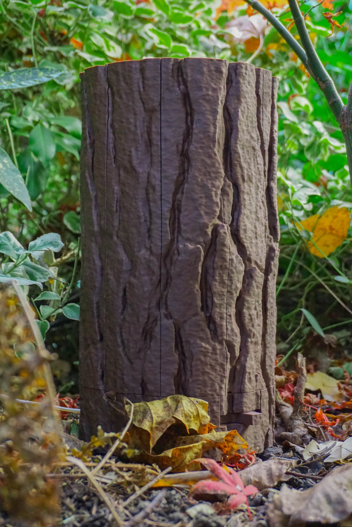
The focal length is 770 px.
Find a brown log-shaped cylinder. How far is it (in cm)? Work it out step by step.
Location: (179, 239)
Endpoints: (177, 60), (182, 392)
Apparent size = sqrt((182 - 177)**2 + (392 - 60)**2) = 332 px
True size ~ 27.1 cm
Depth = focal length * true size / apparent size = 770 * 27.1 / 332 = 62.9 cm
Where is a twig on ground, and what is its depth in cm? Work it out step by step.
Location: (295, 411)
Endpoints: (291, 441), (300, 353)
Apparent size = sqrt((300 - 291)**2 + (441 - 353)**2) = 88 px
True size ~ 8.1 cm
Depth = focal length * true size / apparent size = 770 * 8.1 / 88 = 70.9 cm
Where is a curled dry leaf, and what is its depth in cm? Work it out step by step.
Location: (176, 433)
Endpoints: (128, 430), (247, 443)
Apparent size = sqrt((247 - 128)**2 + (443 - 430)**2) = 120 px
True size ~ 9.2 cm
Depth = focal length * true size / apparent size = 770 * 9.2 / 120 = 59.0 cm
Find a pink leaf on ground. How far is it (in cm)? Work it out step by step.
Location: (224, 485)
Endpoints: (195, 460), (255, 494)
Apparent size = sqrt((255 - 195)**2 + (494 - 460)**2) = 69 px
True size ~ 4.7 cm
Depth = focal length * true size / apparent size = 770 * 4.7 / 69 = 52.4 cm
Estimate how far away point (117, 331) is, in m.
0.63
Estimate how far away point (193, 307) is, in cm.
62.0
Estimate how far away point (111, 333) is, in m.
0.64
